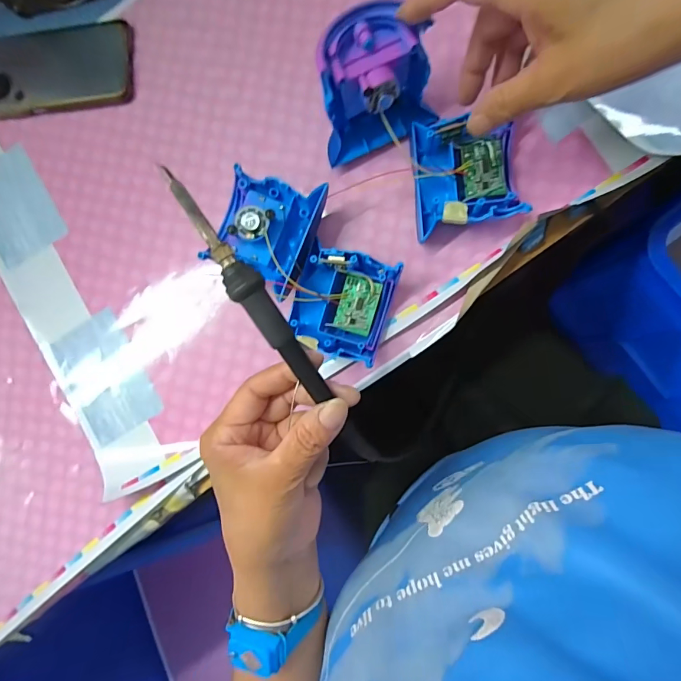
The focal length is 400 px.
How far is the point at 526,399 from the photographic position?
40.8 centimetres

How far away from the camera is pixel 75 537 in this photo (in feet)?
1.181

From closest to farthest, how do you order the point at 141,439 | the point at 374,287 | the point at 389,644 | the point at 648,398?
the point at 389,644 < the point at 374,287 < the point at 141,439 < the point at 648,398

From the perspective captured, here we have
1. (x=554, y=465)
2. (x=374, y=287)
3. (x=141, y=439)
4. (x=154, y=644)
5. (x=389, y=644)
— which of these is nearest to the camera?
(x=389, y=644)

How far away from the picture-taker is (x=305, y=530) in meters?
0.268

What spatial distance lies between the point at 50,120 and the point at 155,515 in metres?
0.383

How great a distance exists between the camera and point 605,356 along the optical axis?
0.641 meters

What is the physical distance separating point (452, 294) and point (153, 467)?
0.961 feet

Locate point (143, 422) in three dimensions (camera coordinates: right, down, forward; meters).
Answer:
(-0.175, 0.073, 0.358)

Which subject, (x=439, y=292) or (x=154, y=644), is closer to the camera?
(x=439, y=292)

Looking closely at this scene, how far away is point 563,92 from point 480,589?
0.933 feet

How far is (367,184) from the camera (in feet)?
1.129

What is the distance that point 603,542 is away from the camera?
0.202 metres

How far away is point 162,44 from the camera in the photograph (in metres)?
0.375

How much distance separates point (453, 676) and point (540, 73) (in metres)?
0.321

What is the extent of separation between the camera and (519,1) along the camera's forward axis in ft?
0.694

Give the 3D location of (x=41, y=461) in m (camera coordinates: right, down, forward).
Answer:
(-0.274, 0.111, 0.370)

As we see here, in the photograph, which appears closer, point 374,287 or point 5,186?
point 374,287

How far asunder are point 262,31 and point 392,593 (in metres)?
0.465

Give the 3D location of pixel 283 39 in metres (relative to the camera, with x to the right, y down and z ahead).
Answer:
(-0.051, -0.269, 0.360)

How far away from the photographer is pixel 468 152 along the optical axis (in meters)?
0.315

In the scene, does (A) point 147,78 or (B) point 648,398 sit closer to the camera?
(A) point 147,78

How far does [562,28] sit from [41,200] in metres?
0.436
